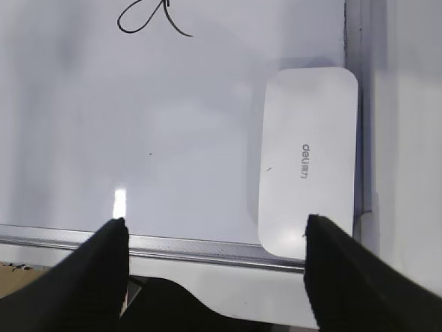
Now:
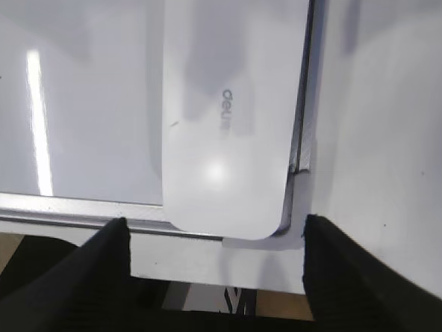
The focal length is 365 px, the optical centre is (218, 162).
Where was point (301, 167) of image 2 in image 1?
[366, 210]
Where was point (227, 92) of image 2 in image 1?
[305, 146]
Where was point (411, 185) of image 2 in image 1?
out of view
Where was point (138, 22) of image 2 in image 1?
[244, 114]
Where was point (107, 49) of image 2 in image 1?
[222, 132]
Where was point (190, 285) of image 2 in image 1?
[274, 326]
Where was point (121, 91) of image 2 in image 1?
[229, 159]
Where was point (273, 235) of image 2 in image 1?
hidden
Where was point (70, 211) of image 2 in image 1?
[183, 250]
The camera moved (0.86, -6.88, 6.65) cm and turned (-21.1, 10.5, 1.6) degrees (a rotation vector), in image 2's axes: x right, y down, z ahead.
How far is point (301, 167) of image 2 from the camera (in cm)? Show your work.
Same point in image 1: (366, 210)
Lens distortion: small
Corrected for the turn = (366, 210) rotated by (21.1, -10.5, -1.6) degrees = (294, 71)
Parallax in y = 71 - 167 = -96 px
Pixels from centre = 71 - 162 = -91 px
Depth = (focal length × move down - pixels from centre × move ahead) / parallax = (365 × (-6.88) - (-91) × 6.65) / (-96) = (-2511.2 - (-605.15)) / (-96) = -1906.05 / (-96) = 19.9 cm
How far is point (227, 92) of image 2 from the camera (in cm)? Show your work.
Same point in image 1: (305, 146)
Lens distortion: small
Corrected for the turn = (305, 146) rotated by (21.1, -10.5, -1.6) degrees = (238, 3)
Parallax in y = 3 - 92 = -89 px
Pixels from centre = 3 - 162 = -159 px
Depth = (focal length × move down - pixels from centre × move ahead) / parallax = (365 × (-6.88) - (-159) × 6.65) / (-89) = (-2511.2 - (-1057.35)) / (-89) = -1453.85 / (-89) = 16.3 cm
